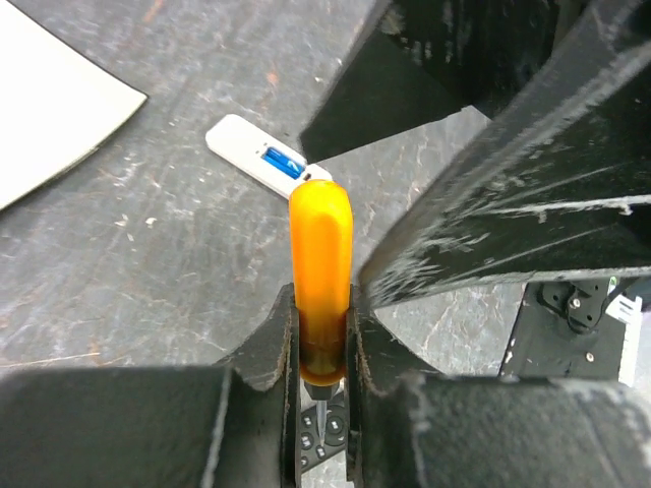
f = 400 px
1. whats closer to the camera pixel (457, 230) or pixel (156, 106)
Pixel (457, 230).
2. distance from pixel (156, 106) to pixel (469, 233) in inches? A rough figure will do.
17 in.
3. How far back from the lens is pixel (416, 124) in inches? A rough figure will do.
7 in.
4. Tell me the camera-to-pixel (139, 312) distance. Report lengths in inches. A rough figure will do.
13 in.
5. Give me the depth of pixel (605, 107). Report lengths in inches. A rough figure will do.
3 in.
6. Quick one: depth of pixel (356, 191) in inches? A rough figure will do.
17 in.
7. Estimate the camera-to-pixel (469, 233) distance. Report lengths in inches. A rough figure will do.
4 in.
